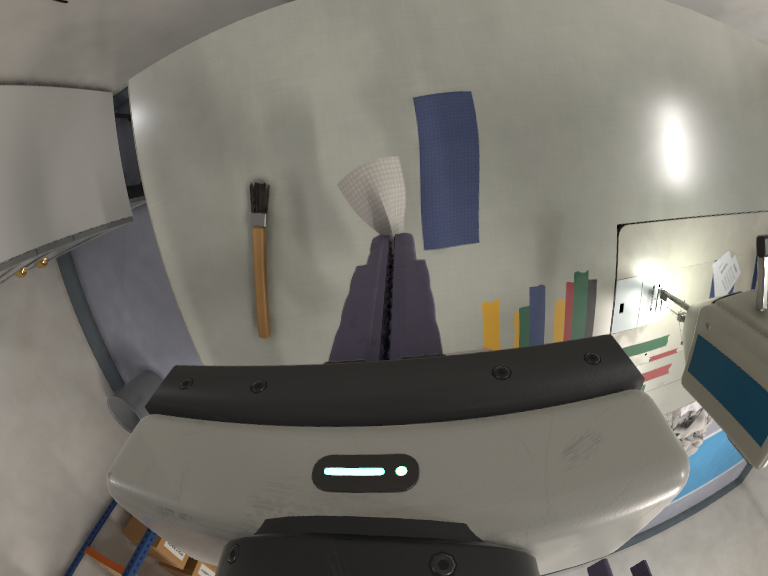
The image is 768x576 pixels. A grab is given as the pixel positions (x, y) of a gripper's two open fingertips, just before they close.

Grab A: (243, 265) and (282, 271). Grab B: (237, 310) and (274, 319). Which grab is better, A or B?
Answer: A

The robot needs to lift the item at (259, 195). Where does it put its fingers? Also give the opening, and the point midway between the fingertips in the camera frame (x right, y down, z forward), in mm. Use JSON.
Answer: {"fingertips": [[246, 263], [278, 265]], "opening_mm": 34, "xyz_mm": [-114, -22, 296]}

